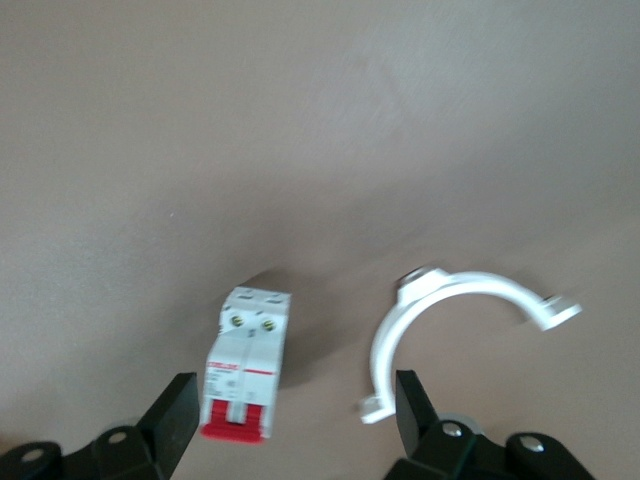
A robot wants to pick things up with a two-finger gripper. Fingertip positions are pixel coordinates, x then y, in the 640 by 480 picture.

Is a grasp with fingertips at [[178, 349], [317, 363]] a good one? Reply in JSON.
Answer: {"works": true}

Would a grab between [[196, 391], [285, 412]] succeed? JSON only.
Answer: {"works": true}

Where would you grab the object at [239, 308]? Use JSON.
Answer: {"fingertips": [[197, 349], [298, 364]]}

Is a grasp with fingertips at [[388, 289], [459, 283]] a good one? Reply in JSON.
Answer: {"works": false, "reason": "finger_hits_object"}

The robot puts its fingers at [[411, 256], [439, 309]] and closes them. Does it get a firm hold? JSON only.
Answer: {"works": true}

